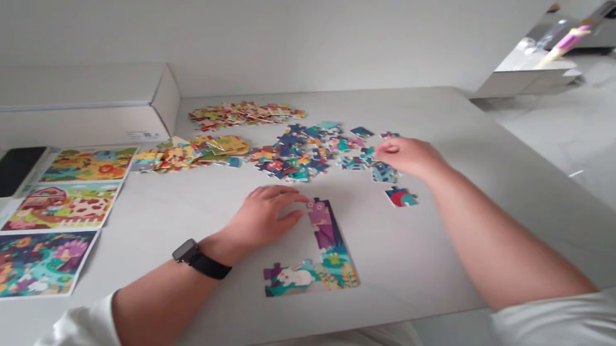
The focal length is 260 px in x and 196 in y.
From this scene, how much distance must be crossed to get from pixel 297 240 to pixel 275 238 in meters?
0.054

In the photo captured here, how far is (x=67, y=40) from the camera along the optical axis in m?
0.660

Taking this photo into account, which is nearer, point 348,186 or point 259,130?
point 348,186

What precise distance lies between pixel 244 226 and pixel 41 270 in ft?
1.055

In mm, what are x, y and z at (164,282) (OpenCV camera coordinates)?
(-167, 167, 294)

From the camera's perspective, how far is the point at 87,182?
0.472 meters

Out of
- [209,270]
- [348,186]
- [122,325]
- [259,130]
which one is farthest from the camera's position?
[259,130]

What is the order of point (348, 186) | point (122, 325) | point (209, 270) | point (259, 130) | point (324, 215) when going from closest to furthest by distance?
point (122, 325) < point (209, 270) < point (324, 215) < point (348, 186) < point (259, 130)

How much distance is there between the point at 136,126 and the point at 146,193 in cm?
21.7

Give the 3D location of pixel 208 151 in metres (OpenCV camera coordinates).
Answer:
(-0.211, -0.059, 0.530)

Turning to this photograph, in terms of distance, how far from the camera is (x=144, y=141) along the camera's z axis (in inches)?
21.51

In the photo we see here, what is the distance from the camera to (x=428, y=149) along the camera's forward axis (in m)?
0.452

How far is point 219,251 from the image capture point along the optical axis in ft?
1.110

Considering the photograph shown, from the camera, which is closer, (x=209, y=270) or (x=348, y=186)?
(x=209, y=270)

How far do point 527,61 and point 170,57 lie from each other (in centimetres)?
256.5

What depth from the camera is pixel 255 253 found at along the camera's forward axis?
15.96 inches

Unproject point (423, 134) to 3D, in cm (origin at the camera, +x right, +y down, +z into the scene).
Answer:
(27.9, -12.6, 66.2)

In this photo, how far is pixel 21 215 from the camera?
1.392 ft

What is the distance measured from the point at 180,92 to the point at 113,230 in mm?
514

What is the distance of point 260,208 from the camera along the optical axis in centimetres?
39.2

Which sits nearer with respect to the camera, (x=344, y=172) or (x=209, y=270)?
(x=209, y=270)

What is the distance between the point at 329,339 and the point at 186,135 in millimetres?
569

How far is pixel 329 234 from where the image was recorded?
44.9cm
